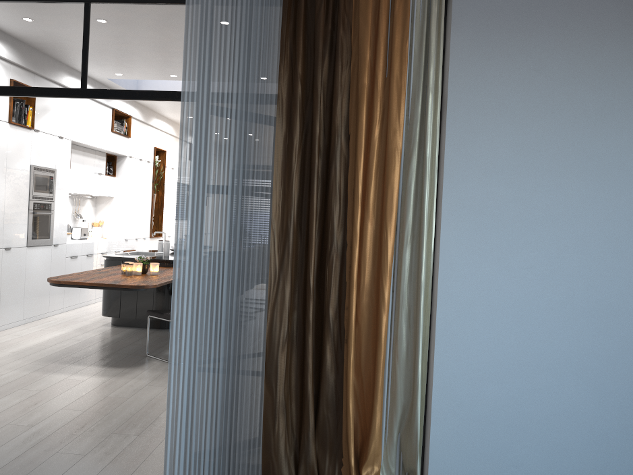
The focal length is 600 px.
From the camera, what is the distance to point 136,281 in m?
5.62

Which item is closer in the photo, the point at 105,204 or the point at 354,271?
the point at 354,271

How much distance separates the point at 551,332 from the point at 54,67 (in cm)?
310

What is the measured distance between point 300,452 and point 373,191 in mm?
1332

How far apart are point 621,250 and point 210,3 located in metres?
2.44

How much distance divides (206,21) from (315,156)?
0.94 m

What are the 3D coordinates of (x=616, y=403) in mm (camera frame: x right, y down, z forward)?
(1491, 826, 3019)

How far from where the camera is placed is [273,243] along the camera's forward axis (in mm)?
2935

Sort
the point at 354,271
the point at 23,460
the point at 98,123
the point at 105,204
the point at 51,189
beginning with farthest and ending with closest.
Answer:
the point at 105,204 → the point at 98,123 → the point at 51,189 → the point at 23,460 → the point at 354,271

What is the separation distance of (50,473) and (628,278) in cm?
320

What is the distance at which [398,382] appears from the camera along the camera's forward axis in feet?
9.88

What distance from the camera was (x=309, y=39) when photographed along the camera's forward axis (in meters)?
3.00

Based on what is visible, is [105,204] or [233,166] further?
[105,204]

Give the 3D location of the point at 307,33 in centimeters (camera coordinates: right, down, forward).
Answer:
(-4, -103, 300)

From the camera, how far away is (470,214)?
3.05 m

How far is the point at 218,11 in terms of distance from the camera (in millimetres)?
3085

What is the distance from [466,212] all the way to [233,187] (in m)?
1.20

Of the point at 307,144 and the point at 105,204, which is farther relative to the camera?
the point at 105,204

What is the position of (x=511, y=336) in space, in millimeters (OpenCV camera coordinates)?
(984, 498, 3051)

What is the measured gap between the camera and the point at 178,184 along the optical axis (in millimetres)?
3138

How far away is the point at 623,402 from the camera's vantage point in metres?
3.02

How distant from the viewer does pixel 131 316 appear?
288 inches

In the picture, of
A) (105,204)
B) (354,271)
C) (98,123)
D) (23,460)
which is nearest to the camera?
(354,271)
